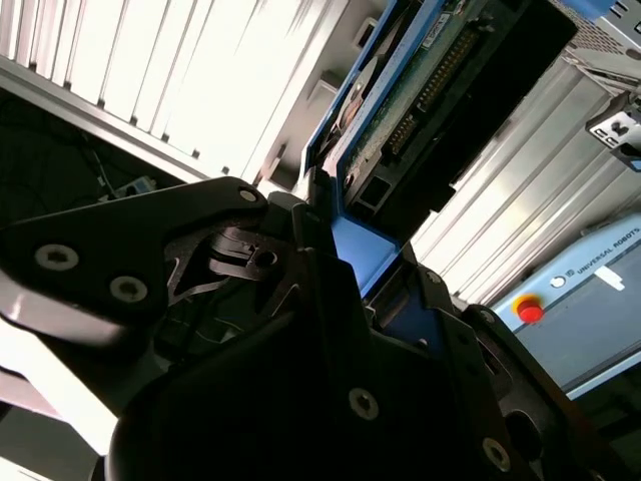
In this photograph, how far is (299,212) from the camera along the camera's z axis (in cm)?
11.6

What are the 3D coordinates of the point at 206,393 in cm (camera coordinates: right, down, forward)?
(-1.8, 2.5, 6.3)

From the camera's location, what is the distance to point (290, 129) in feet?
1.487

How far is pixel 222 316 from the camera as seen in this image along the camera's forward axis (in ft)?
5.520

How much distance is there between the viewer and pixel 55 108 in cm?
45.9

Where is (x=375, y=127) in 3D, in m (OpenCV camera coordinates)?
(0.020, -0.040, 0.143)

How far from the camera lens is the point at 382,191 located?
0.128m

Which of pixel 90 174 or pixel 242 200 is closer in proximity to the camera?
pixel 242 200

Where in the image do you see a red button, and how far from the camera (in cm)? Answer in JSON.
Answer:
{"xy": [528, 312], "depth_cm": 50.2}

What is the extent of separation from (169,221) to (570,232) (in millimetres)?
545

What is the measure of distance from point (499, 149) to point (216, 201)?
1.429 feet

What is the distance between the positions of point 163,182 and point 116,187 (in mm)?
186

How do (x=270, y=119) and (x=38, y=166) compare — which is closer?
(x=270, y=119)

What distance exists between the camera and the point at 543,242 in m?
0.512

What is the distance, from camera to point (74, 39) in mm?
423

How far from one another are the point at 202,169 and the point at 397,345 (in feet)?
1.459

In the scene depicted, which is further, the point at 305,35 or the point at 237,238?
the point at 305,35

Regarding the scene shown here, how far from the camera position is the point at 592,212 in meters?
0.485
